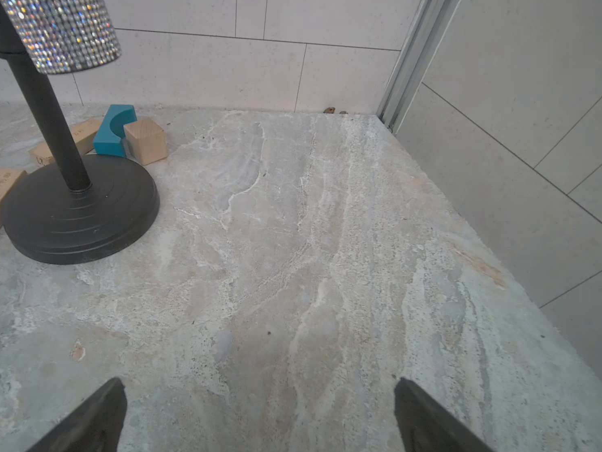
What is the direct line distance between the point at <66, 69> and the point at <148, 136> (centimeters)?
14.0 cm
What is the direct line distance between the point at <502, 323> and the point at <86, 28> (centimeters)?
32.9 cm
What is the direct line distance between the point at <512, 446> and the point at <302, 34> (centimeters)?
43.4 cm
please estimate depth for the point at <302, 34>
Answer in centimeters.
38.3 cm
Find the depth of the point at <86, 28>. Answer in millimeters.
123 mm
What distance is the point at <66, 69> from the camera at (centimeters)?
12.4 cm
